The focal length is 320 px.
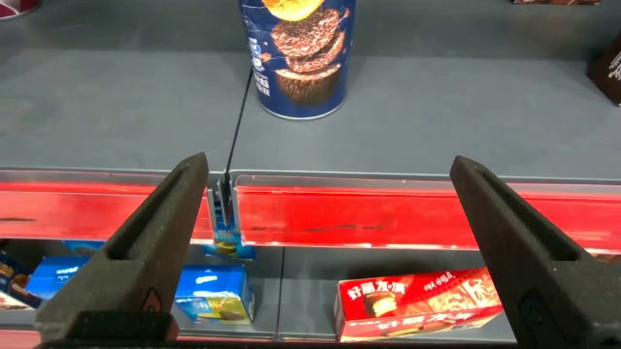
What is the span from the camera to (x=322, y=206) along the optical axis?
7.67 inches
